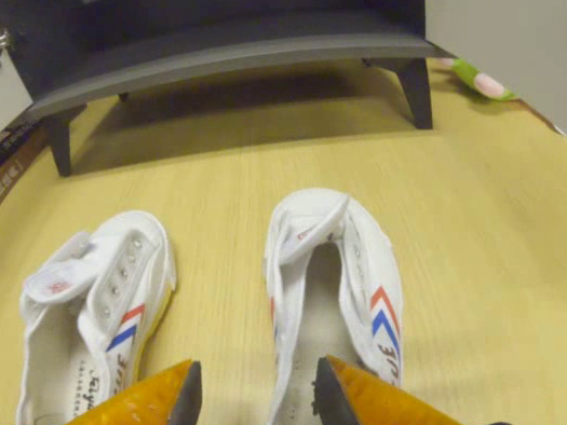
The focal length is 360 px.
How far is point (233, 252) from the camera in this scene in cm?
27.7

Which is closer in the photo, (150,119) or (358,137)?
(358,137)

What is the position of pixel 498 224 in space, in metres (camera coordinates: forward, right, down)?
(0.267, 0.194, 0.009)

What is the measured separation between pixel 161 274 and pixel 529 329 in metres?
0.28

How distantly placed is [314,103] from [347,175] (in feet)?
0.59

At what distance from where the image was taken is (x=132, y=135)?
45.8 cm

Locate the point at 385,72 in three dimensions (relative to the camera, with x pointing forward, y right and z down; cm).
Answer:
(52.9, 17.8, -27.1)

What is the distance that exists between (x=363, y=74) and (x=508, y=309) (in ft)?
1.53

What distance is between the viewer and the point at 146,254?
0.23m

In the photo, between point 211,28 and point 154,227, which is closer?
point 154,227

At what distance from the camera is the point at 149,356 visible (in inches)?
8.29

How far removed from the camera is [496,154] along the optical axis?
34.1 centimetres

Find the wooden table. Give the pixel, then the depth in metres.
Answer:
[524,266], 0.230 metres

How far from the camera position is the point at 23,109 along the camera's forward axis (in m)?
0.29

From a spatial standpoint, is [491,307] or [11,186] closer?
[491,307]

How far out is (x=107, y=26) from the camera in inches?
18.32

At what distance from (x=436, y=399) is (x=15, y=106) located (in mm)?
487

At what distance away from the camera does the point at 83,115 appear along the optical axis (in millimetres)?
562
